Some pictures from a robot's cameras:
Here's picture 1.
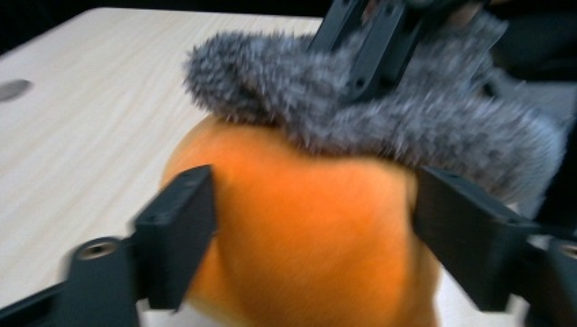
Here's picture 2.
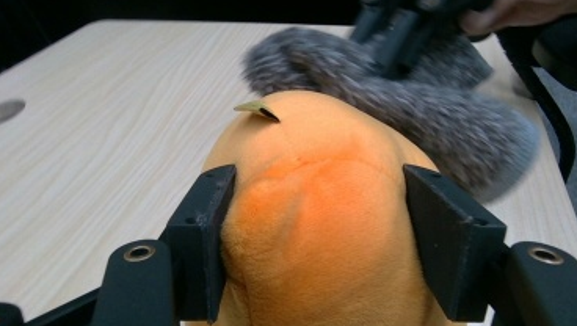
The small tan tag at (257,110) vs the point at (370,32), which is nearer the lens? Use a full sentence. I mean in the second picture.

Of the point at (370,32) and the small tan tag at (257,110), the one nearer the lens is the small tan tag at (257,110).

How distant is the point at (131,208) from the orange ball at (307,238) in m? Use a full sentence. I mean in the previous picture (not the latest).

The vector from the orange ball at (307,238) to the point at (131,208) has a length of 0.178 meters.

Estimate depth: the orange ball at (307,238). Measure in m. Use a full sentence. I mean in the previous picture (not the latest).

The orange ball at (307,238) appears at a camera distance of 0.095 meters.

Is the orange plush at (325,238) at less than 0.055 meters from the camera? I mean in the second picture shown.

No.

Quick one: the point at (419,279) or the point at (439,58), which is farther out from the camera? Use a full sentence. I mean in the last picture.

Ranking the point at (439,58) and the point at (419,279) by depth, the farther comes out as the point at (439,58).

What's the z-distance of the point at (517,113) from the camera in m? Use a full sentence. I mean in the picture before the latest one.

The point at (517,113) is at a depth of 0.105 meters.

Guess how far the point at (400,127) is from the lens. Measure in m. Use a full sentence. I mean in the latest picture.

From the lens, the point at (400,127) is about 0.141 meters away.

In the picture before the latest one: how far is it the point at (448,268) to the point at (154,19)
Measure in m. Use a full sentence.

The distance separating the point at (448,268) and the point at (154,19) is roughly 0.528 meters.

